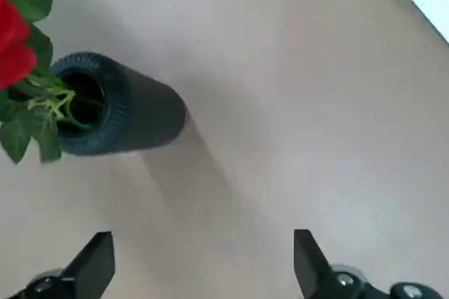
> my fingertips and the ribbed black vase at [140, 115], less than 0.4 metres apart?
Yes
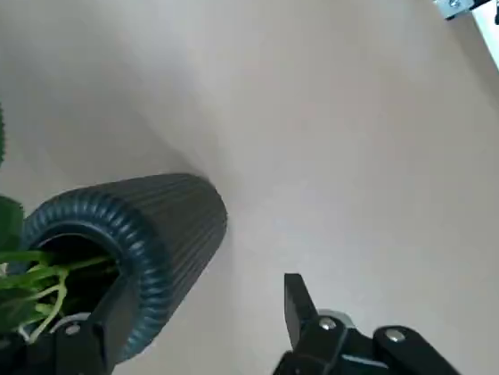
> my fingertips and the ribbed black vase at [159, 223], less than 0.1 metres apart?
Yes
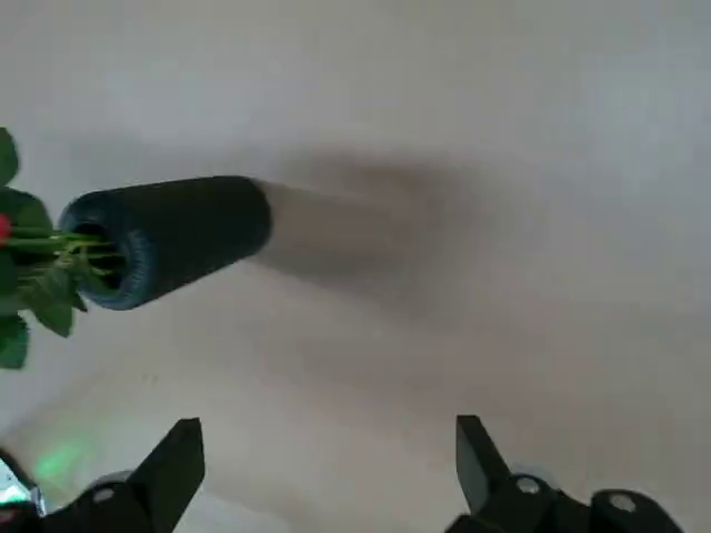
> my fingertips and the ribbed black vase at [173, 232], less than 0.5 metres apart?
Yes
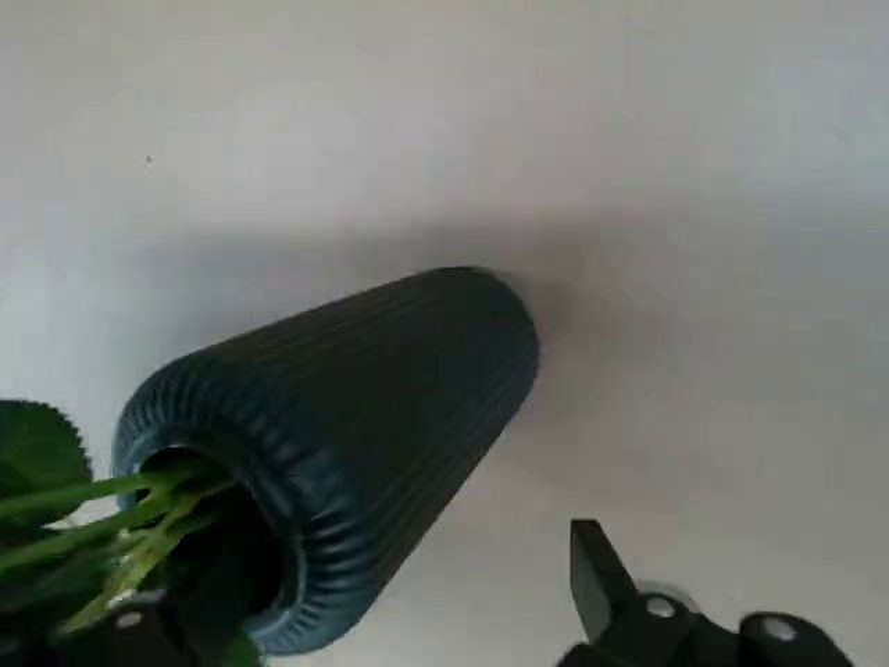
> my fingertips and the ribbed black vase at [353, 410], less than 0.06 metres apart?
Yes
